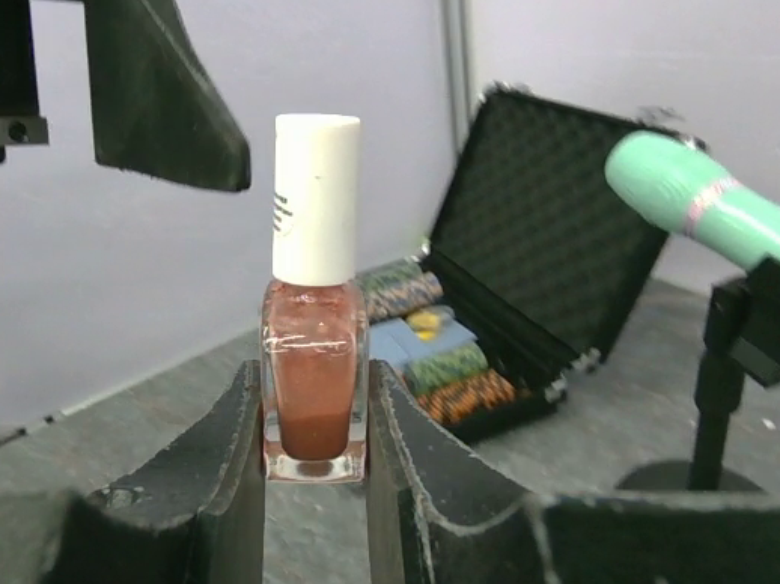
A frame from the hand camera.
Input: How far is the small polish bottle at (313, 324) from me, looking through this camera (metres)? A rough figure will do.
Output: About 0.12 metres.
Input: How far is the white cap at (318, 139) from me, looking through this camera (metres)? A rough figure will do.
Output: About 0.11 metres.
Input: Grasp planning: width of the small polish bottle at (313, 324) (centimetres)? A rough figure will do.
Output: Somewhere near 2 centimetres.
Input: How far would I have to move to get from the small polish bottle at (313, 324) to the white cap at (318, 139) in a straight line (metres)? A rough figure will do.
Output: Approximately 0.03 metres.
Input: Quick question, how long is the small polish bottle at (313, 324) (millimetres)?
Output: Approximately 67 millimetres.
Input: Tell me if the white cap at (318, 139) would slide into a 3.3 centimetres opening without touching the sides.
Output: Yes
